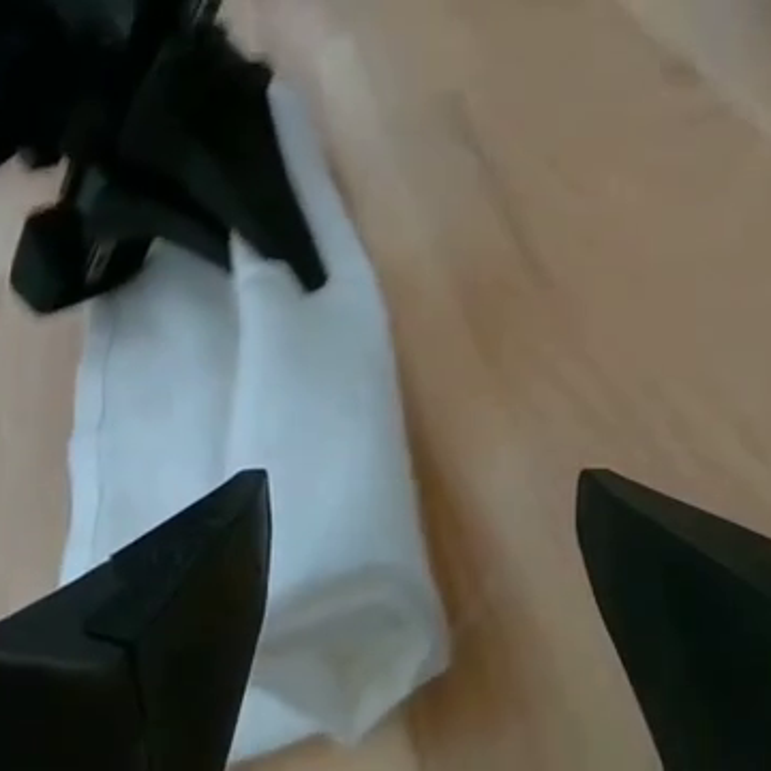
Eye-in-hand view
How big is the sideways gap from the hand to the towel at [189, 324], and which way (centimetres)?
Left 8.1 centimetres.
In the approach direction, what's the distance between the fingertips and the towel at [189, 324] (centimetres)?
18.2 centimetres.
